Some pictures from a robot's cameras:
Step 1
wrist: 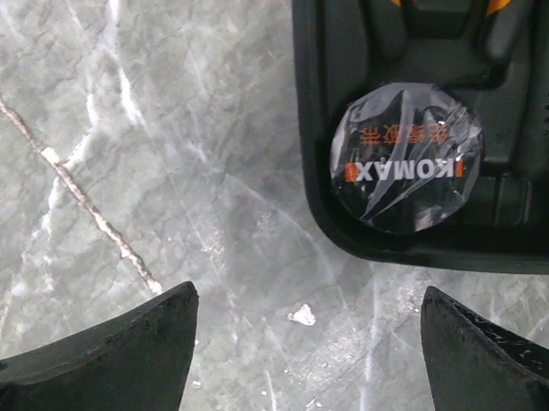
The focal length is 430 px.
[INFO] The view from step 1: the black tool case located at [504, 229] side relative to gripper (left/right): right
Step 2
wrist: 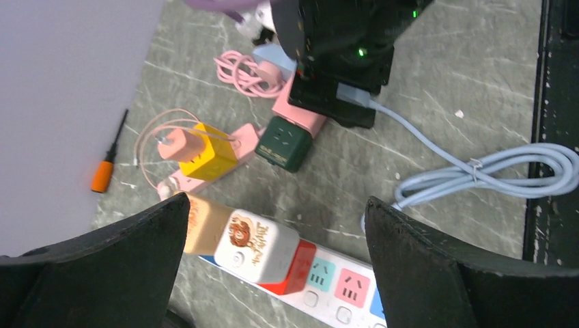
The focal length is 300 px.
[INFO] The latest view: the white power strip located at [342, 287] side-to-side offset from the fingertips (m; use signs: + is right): 0.067
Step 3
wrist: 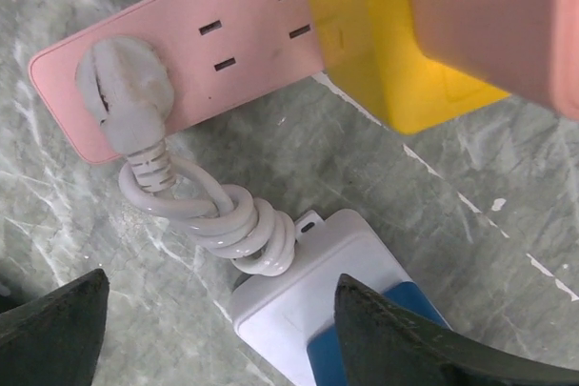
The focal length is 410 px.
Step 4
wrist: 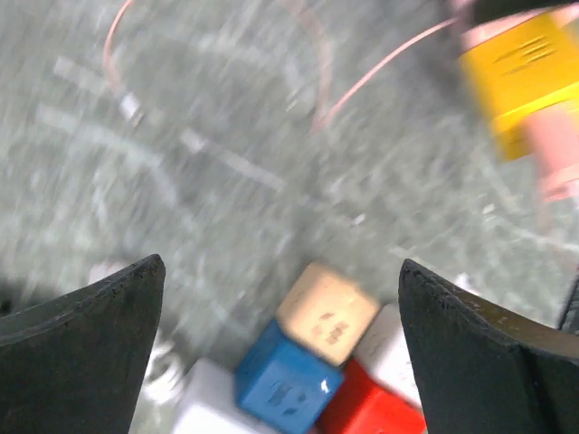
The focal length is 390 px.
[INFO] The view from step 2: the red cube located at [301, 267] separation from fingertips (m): 0.207
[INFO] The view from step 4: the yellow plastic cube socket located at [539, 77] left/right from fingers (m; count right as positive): 0.146
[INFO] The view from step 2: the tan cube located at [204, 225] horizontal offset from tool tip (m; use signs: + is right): -0.081
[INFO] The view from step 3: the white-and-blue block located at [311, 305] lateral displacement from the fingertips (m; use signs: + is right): 0.040
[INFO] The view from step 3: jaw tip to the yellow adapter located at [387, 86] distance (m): 0.085
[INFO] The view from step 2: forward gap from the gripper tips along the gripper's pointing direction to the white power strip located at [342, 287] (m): 0.026
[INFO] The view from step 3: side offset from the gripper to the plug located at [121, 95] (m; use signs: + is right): -0.030
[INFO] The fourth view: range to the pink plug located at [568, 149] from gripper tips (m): 0.180
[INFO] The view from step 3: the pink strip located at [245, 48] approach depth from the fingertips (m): 0.056
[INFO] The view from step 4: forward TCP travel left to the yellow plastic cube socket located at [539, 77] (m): 0.127
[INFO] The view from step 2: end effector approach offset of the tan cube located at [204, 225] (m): 0.062
